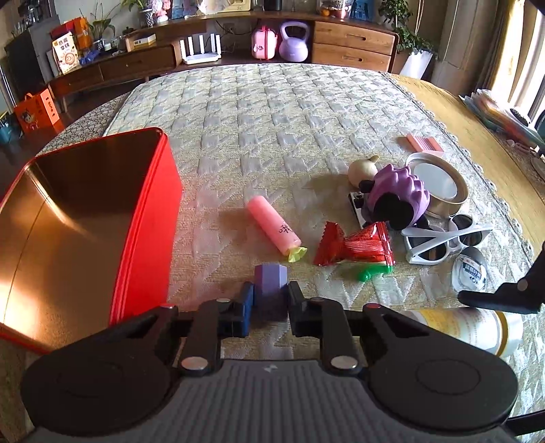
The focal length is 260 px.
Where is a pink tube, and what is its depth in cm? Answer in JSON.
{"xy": [272, 228], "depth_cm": 18.6}
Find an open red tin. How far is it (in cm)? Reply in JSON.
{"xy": [143, 218], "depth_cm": 13.6}
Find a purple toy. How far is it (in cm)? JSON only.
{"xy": [398, 194], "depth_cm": 17.4}
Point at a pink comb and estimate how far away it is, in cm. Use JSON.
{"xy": [424, 143], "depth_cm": 28.2}
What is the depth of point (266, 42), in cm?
121.2
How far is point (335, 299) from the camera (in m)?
0.167
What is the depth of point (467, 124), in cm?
35.1
